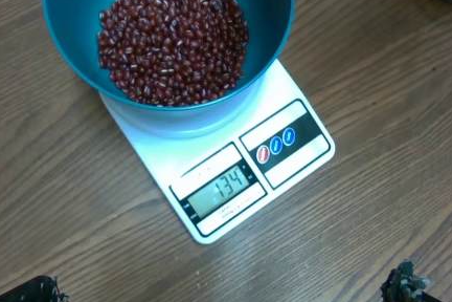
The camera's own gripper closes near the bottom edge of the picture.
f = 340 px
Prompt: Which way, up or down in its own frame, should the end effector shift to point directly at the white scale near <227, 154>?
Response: down

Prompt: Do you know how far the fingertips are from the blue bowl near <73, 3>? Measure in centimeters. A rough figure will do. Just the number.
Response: 24

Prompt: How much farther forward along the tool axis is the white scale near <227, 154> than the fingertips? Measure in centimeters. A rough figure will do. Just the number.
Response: 20

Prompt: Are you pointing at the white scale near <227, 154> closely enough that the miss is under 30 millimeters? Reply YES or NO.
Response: NO.

